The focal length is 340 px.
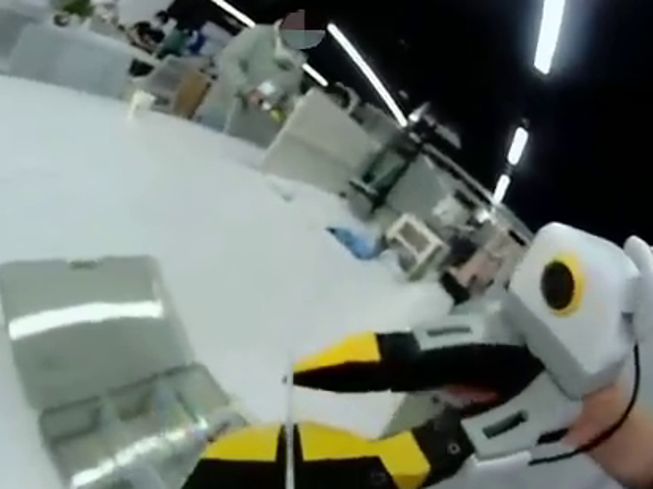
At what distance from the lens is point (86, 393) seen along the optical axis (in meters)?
0.18

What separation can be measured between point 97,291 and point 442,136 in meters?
5.76

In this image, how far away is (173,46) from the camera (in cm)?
283.9

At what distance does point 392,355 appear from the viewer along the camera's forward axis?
16.2cm

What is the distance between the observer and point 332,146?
145.0 centimetres

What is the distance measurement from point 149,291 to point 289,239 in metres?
0.55

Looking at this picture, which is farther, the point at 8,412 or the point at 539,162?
the point at 539,162

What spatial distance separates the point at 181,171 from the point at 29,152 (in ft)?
1.27

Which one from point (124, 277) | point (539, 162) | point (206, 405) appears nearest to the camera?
point (206, 405)

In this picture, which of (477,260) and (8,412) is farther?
(477,260)

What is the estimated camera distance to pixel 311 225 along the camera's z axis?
1.06 metres

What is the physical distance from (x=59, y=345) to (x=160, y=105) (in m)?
2.94

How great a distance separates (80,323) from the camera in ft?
0.70

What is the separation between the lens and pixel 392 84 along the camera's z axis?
495.0 centimetres

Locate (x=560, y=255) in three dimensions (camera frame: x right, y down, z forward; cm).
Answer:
(11.1, 0.2, 13.1)

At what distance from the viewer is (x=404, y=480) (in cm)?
10.4

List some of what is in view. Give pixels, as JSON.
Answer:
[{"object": "clear plastic box", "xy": [133, 440]}]

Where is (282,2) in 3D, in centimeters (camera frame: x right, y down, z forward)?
(-51.2, -376.8, 419.5)
